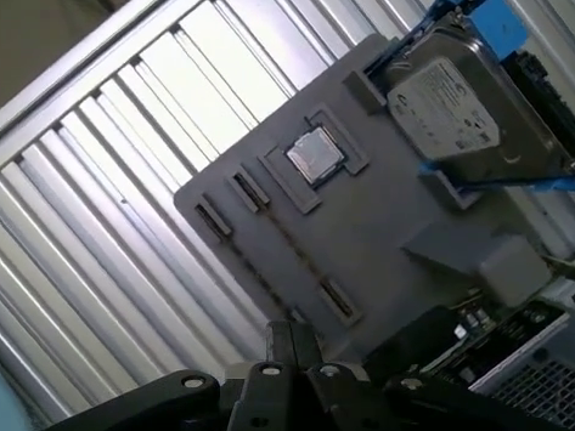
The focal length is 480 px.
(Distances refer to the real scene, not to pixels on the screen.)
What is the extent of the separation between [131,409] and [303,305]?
284mm

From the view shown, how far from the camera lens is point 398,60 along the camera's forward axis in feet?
0.988

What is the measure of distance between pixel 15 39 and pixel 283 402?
4.116ft

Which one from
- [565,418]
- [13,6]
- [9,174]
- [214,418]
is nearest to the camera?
[214,418]

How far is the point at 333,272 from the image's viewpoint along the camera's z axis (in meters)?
0.377

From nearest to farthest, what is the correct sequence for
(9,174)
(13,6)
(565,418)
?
(565,418) → (9,174) → (13,6)

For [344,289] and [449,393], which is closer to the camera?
[449,393]

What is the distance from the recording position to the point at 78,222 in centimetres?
36.7

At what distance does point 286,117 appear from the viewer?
36.6 centimetres

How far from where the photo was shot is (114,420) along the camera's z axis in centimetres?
9.2

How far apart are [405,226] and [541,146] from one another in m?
0.148

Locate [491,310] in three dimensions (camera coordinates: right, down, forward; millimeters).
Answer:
(132, 61, 320)

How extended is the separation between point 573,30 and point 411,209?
0.192m

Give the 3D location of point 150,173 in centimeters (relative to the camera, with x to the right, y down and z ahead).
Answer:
(-10.7, -3.3, 36.9)

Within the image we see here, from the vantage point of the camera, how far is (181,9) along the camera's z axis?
361mm

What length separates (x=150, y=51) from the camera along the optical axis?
0.362 m

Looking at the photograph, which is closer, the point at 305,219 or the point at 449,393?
the point at 449,393

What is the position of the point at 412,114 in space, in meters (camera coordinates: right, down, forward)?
(0.085, -0.069, 0.334)

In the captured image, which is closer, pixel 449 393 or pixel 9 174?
pixel 449 393

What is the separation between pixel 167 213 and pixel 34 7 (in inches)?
39.08

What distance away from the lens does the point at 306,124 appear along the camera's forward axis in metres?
0.365

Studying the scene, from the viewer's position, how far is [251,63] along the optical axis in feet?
1.213

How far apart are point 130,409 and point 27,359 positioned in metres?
0.333
